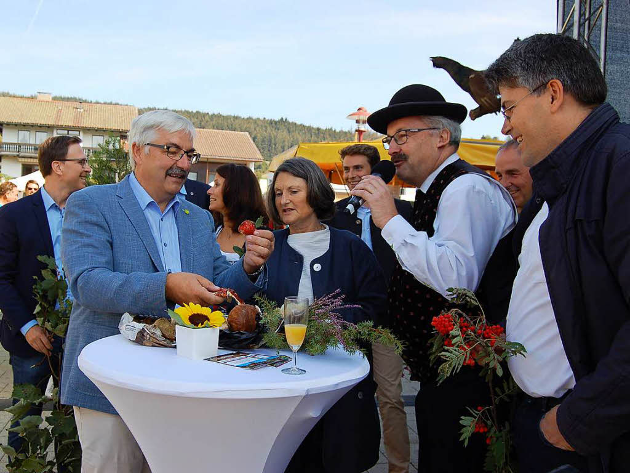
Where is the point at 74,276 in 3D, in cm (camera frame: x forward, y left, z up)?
(220, 98, -16)

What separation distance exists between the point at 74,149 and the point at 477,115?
487 cm

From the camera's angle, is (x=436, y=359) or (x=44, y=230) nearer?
(x=436, y=359)

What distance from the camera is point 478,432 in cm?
221

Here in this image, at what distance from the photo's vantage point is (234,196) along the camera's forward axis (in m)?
4.45

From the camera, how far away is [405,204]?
461 centimetres

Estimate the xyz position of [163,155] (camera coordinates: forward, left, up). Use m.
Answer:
(2.45, 0.68, 0.37)

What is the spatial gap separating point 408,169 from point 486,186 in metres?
0.44

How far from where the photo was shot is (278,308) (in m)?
2.22

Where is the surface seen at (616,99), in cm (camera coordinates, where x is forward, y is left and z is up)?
(531, -295, 134)

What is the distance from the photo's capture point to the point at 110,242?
231cm

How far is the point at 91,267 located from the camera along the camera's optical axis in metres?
2.20

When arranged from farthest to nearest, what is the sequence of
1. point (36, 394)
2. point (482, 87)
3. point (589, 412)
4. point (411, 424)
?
1. point (482, 87)
2. point (411, 424)
3. point (36, 394)
4. point (589, 412)

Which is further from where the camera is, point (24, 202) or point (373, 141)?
point (373, 141)

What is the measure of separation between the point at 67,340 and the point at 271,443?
1112mm

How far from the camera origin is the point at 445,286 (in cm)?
220

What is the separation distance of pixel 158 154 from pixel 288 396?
1.31 meters

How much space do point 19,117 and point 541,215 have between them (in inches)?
2711

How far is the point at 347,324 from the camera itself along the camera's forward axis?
86.0 inches

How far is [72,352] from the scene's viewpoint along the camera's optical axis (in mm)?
2320

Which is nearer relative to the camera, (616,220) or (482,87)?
(616,220)

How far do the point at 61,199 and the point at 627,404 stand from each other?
11.9 feet

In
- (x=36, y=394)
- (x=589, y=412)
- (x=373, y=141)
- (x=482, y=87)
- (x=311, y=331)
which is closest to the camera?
(x=589, y=412)
